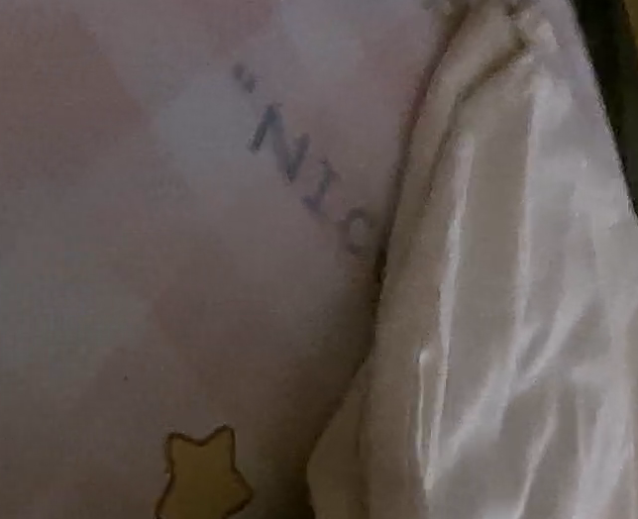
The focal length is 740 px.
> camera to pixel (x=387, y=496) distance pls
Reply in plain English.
The distance between the camera and pixel (x=387, y=496) comes out to 12.2 centimetres.
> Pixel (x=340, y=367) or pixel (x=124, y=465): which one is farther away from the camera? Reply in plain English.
Of pixel (x=340, y=367) and pixel (x=124, y=465), the one farther from the camera is pixel (x=340, y=367).
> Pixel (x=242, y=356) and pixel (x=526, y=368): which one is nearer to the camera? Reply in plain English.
Measured from the camera, the closer of pixel (x=242, y=356) and pixel (x=526, y=368) is pixel (x=242, y=356).
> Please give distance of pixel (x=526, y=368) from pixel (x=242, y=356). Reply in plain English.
Going straight from pixel (x=526, y=368) to pixel (x=242, y=356) covers 12.6 centimetres.
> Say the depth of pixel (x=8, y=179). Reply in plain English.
Pixel (x=8, y=179) sits 11.1 centimetres from the camera.
